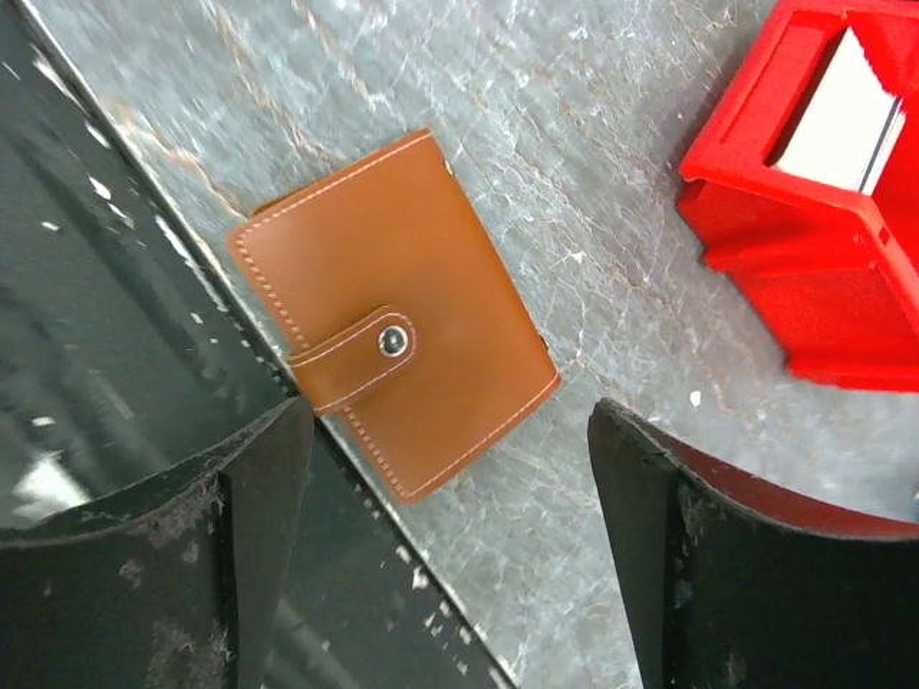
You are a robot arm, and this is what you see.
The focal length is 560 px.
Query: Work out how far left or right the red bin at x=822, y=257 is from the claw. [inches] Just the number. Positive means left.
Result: -6
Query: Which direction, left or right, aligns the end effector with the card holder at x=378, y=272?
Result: left
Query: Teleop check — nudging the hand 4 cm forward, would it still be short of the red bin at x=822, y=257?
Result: yes
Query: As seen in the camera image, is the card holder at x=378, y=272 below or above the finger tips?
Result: above
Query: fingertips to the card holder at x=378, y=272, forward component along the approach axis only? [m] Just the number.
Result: 0.05
